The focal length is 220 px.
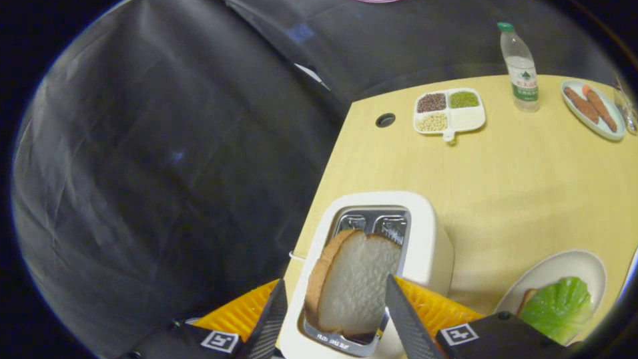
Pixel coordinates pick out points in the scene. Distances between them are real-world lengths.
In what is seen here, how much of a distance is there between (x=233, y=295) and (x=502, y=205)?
0.85 meters

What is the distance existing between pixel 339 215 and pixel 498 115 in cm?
41.8

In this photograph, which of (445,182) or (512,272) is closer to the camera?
(512,272)

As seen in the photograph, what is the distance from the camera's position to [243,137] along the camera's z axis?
2.152ft

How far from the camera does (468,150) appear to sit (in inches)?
13.15

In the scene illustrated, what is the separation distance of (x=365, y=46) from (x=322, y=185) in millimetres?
528

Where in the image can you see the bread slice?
(352,286)

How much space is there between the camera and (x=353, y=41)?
1.854 feet

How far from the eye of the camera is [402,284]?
0.378 feet

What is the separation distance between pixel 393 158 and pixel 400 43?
45.4cm

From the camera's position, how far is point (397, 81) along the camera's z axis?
2.124 feet

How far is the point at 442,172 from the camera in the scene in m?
0.34

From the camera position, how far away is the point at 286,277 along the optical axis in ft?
1.35

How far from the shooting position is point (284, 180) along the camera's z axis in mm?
757

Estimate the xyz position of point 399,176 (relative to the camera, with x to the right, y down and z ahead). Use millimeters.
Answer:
(155, -8, 404)

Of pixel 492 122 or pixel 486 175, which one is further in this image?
pixel 492 122

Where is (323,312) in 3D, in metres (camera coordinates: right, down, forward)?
(0.001, 0.093, 0.111)

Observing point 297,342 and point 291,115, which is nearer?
point 297,342
